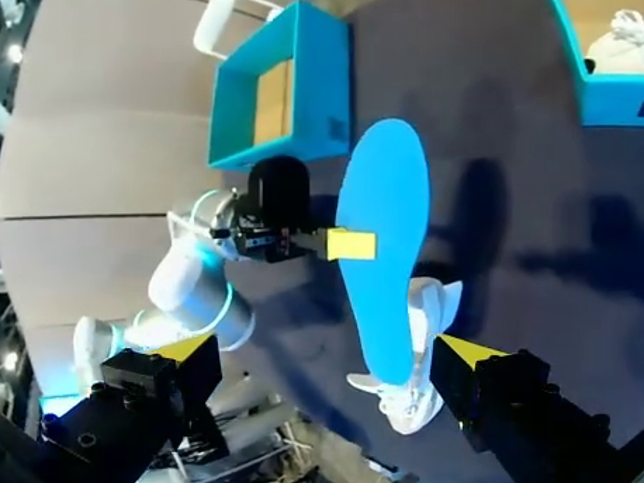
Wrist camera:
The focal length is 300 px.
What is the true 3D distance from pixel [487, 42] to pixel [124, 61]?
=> My estimate is 182.7 cm.
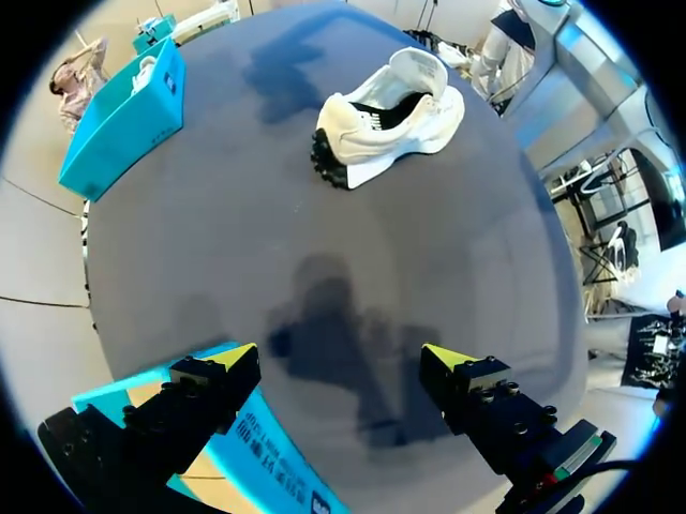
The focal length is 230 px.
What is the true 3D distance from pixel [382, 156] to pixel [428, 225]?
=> My estimate is 11.0 cm.
